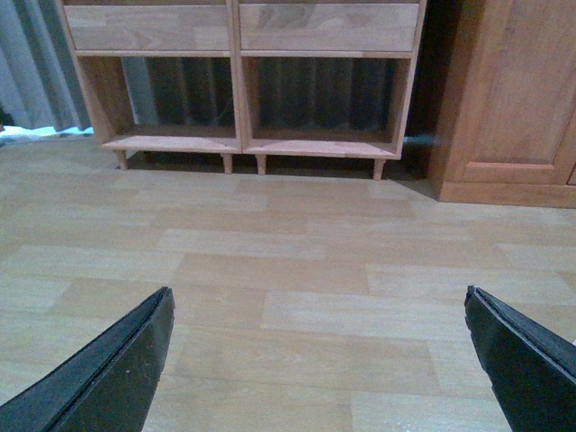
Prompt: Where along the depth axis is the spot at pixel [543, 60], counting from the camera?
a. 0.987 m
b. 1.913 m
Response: a. 0.987 m

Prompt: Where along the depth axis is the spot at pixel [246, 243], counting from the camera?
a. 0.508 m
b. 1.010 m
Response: b. 1.010 m

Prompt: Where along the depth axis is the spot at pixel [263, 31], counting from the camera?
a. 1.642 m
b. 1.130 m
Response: b. 1.130 m

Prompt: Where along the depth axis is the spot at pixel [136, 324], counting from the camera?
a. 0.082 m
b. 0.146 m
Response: a. 0.082 m

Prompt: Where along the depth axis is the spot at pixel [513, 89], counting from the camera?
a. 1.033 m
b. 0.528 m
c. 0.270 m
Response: a. 1.033 m

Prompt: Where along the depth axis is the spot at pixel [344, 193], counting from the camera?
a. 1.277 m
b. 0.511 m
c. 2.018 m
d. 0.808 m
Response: a. 1.277 m

